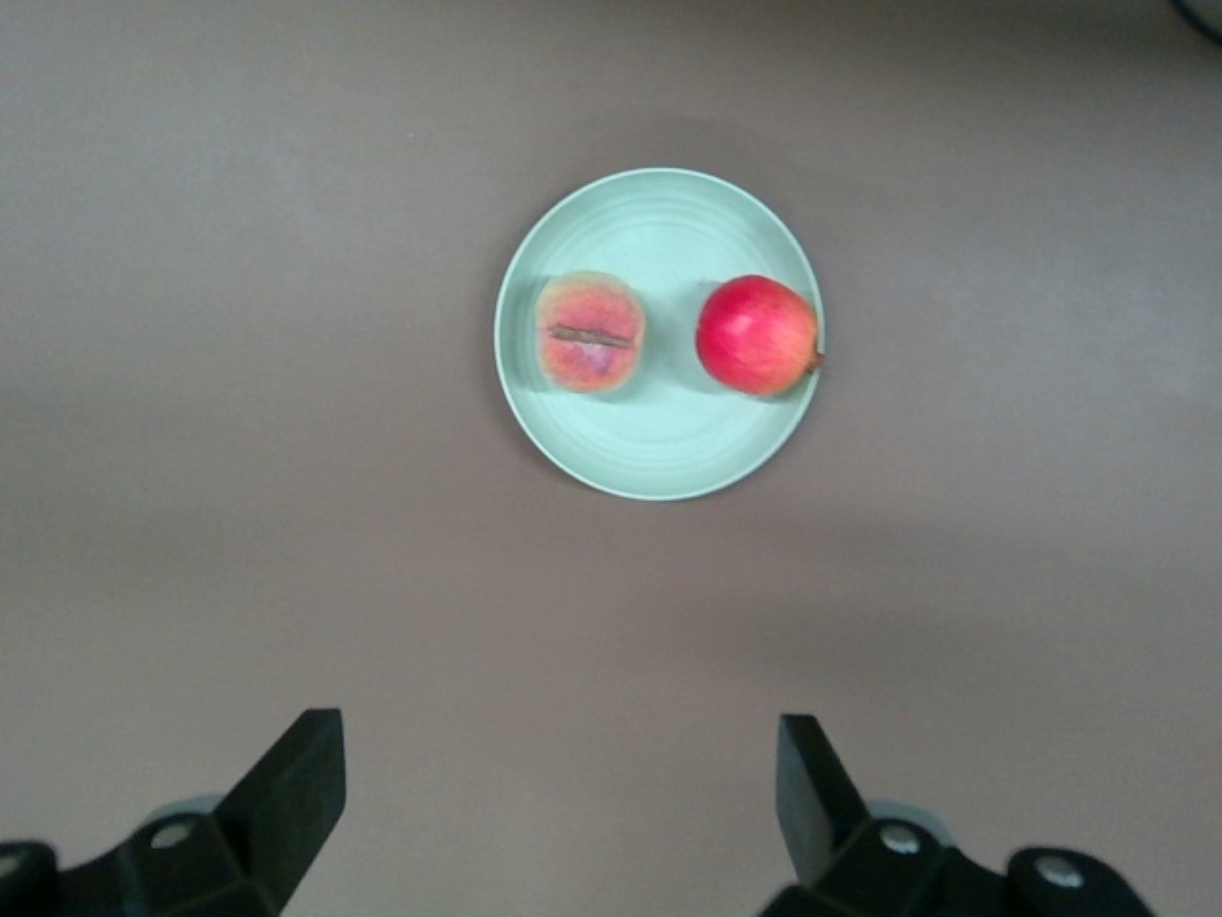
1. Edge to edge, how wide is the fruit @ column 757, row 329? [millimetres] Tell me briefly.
Close to 85 millimeters.
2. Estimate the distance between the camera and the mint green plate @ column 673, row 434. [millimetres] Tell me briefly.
542 millimeters, roughly.
